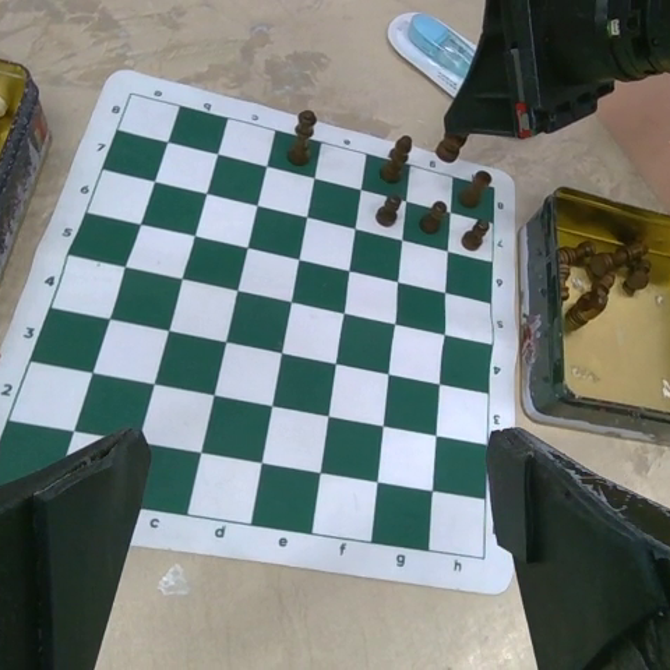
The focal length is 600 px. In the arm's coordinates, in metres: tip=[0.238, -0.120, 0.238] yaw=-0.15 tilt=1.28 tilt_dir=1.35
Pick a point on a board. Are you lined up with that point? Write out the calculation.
Board: at (258, 327)
Where the gripper would land, going straight down: (253, 547)
Offset right in the picture ~ -0.007 m
Offset up in the picture ~ 0.140 m
Picture right, in the arm's axes = (cos(yaw), sin(yaw)) = (cos(-0.15), sin(-0.15)) = (0.989, -0.149)
Picture up, in the arm's axes = (-sin(yaw), cos(yaw)) = (0.149, 0.989)
Move = offset right * picture right + offset up * picture up = -0.007 * (0.989, -0.149) + 0.140 * (0.149, 0.989) = (0.014, 0.140) m
Target = tip + move = (0.238, -0.120) + (0.014, 0.140) = (0.252, 0.020) m
Length of the move = sqrt(0.014**2 + 0.140**2) = 0.141 m
Lined up (within 0.02 m)? 0.141 >= 0.02, so no
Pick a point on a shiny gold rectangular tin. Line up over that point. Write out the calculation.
Shiny gold rectangular tin: at (653, 376)
Where the gripper would land, going straight down: (253, 547)
Offset right in the picture ~ 0.298 m
Offset up in the picture ~ 0.134 m
Picture right, in the arm's axes = (cos(yaw), sin(yaw)) = (cos(-0.15), sin(-0.15)) = (0.989, -0.149)
Picture up, in the arm's axes = (-sin(yaw), cos(yaw)) = (0.149, 0.989)
Move = offset right * picture right + offset up * picture up = 0.298 * (0.989, -0.149) + 0.134 * (0.149, 0.989) = (0.315, 0.088) m
Target = tip + move = (0.238, -0.120) + (0.315, 0.088) = (0.553, -0.032) m
Length of the move = sqrt(0.315**2 + 0.088**2) = 0.327 m
Already lined up (within 0.02 m)? 0.327 >= 0.02, so no
